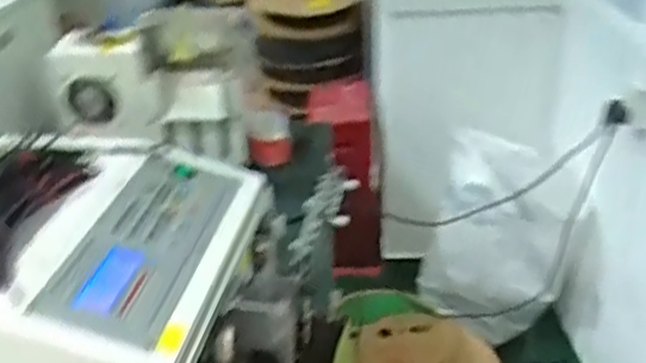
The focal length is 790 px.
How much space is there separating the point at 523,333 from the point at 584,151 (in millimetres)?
666

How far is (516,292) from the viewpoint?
1897mm

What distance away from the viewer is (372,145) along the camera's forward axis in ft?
7.270

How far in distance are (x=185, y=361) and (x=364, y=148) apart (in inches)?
59.39

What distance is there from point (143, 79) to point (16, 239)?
2.761 ft

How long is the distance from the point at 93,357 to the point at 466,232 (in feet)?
3.985

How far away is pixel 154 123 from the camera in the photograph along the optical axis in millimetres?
1636

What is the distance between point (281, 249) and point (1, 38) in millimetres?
873

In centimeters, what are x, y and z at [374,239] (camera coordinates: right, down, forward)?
(14.4, 16.4, 221.6)

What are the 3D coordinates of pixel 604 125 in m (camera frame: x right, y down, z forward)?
(0.489, -0.097, 1.408)

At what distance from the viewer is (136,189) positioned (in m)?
0.948

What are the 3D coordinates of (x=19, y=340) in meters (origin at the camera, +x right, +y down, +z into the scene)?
(-0.289, 0.152, 0.730)

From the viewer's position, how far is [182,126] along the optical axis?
1.636m

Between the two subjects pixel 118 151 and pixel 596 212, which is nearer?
pixel 118 151

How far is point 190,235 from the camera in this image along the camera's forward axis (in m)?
0.879

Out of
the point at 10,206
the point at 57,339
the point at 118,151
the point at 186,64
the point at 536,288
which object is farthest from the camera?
the point at 536,288

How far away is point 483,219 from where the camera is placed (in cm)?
175.5

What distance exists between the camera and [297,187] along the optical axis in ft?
4.716

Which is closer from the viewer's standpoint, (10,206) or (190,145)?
(10,206)

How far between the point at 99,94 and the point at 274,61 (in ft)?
3.293

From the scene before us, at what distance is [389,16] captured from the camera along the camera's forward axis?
6.812 feet

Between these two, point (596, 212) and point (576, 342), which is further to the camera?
point (576, 342)

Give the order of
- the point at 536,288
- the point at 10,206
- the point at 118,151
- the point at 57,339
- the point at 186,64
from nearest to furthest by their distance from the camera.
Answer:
the point at 57,339
the point at 10,206
the point at 118,151
the point at 186,64
the point at 536,288
